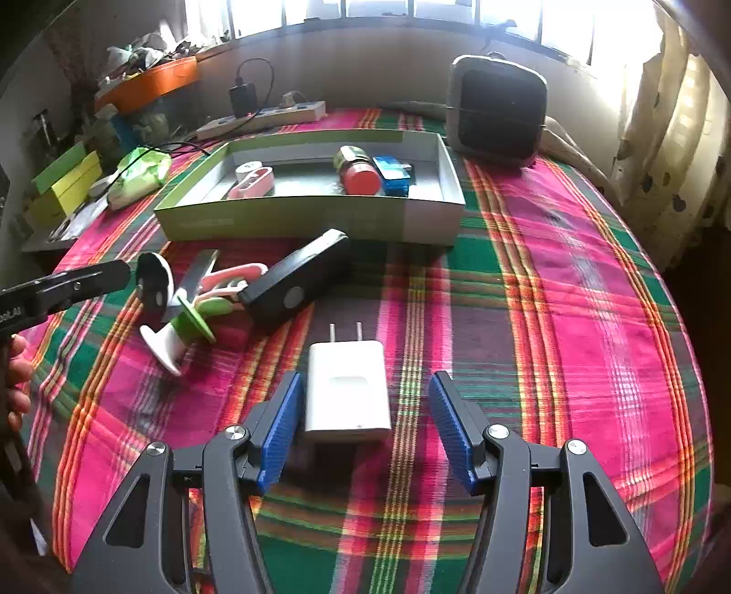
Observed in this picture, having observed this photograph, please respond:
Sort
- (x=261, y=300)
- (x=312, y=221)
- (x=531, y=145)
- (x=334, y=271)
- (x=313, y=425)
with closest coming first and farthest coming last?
(x=313, y=425) → (x=261, y=300) → (x=334, y=271) → (x=312, y=221) → (x=531, y=145)

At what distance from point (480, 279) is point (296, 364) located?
0.119 metres

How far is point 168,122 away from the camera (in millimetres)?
433

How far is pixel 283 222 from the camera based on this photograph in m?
0.182

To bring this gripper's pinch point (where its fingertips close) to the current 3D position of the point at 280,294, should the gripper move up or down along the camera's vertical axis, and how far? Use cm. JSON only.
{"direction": "up", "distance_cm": 4.2}

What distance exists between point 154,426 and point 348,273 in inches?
5.71

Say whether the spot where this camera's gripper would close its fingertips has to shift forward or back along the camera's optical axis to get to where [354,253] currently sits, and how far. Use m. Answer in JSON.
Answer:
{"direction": "forward", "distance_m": 0.051}

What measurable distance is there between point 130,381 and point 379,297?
16.4 cm

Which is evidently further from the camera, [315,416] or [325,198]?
[325,198]

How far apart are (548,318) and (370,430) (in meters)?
0.126

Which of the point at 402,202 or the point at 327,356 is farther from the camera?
the point at 402,202

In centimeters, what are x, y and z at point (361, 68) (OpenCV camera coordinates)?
(-0.4, -49.8, 43.2)

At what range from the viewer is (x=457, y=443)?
0.251 ft

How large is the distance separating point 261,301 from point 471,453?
0.370 feet

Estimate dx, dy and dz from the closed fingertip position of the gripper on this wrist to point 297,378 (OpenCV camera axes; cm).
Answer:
(-2.8, -0.8, -2.0)

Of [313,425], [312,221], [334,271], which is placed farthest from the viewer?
[312,221]

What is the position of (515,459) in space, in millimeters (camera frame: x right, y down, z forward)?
(42, 42, 60)

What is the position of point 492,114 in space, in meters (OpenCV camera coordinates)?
(0.141, -0.210, 0.231)

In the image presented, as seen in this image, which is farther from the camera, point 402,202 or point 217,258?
point 217,258

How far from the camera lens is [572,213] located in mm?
222

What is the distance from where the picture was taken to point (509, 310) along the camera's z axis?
0.150 meters

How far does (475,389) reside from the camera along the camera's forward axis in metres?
0.122

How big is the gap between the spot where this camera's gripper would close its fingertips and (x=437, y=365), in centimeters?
3.6

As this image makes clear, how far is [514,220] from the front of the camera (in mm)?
206

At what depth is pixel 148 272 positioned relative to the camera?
0.477 ft

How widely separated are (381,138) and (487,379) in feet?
0.821

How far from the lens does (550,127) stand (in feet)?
1.173
